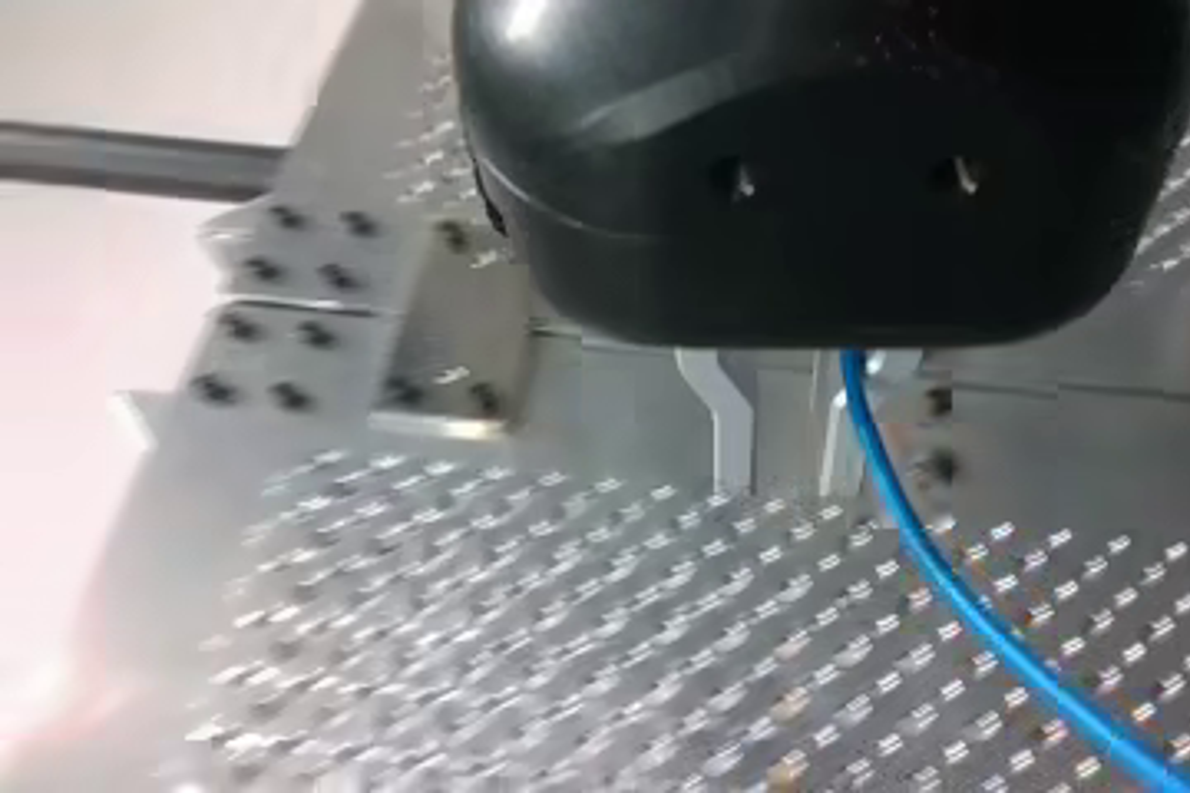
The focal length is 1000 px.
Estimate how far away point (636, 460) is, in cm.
36.4
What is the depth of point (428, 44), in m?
0.49
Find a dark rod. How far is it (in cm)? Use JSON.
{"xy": [51, 156], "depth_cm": 48.8}
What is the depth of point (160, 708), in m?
0.31
